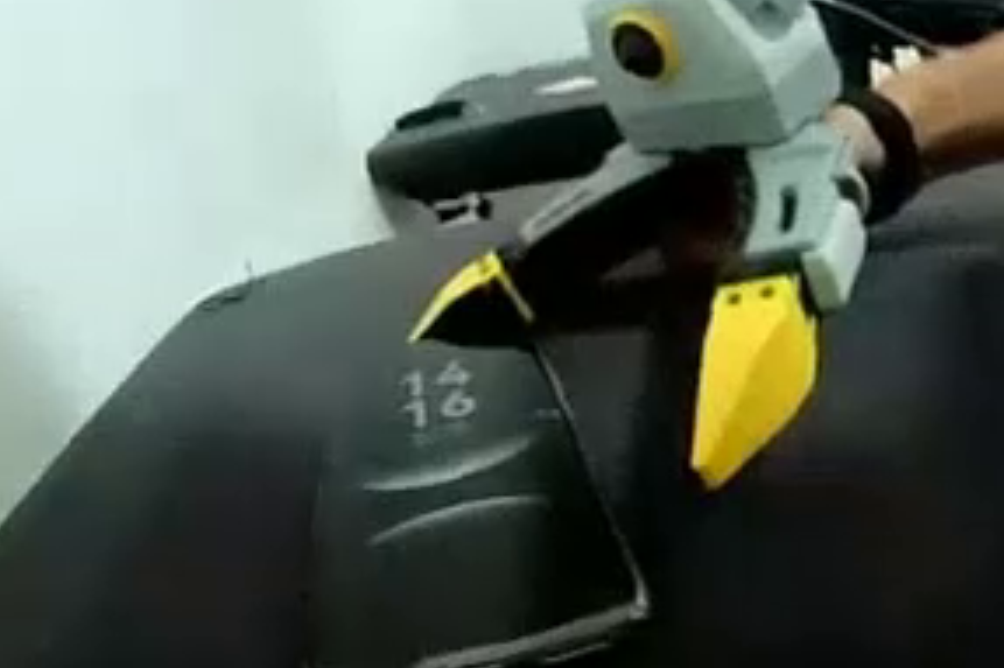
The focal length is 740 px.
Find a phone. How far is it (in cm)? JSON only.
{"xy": [474, 554], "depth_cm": 17.2}
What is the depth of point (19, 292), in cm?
28.0
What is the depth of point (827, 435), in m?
0.193
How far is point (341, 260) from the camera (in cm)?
43.0
